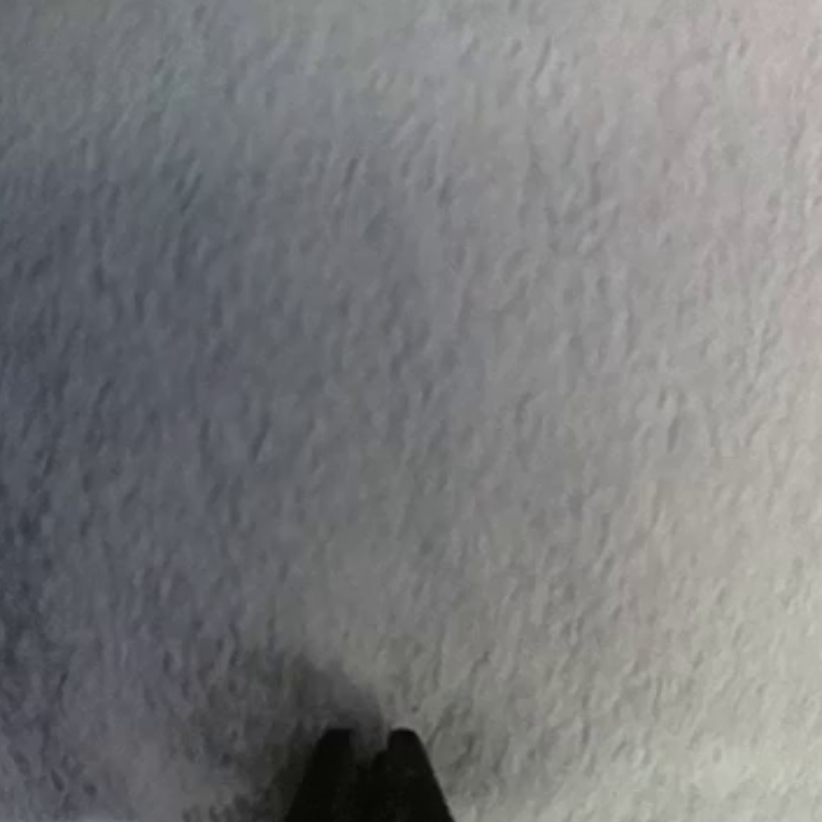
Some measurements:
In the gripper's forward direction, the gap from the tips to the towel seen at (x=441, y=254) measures 1.1 cm.
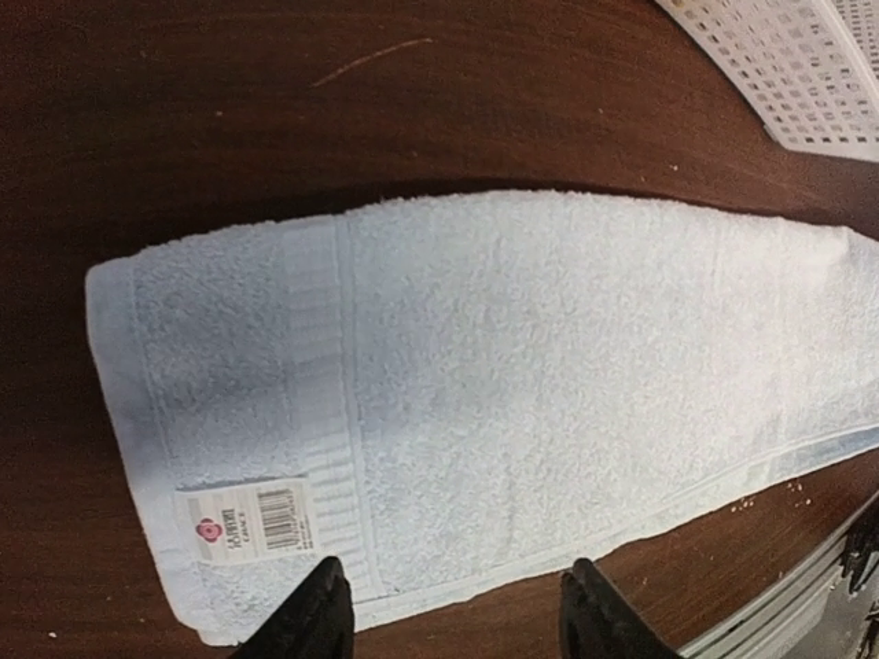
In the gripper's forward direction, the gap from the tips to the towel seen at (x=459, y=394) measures 8.8 cm.
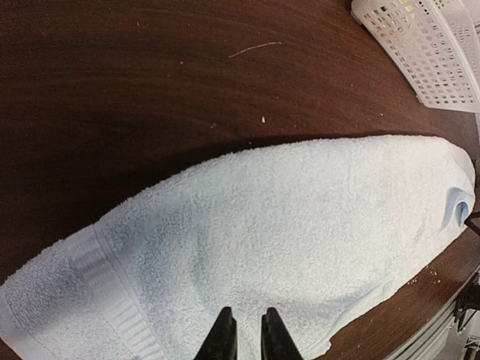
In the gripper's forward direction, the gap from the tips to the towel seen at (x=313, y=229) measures 9.6 cm.
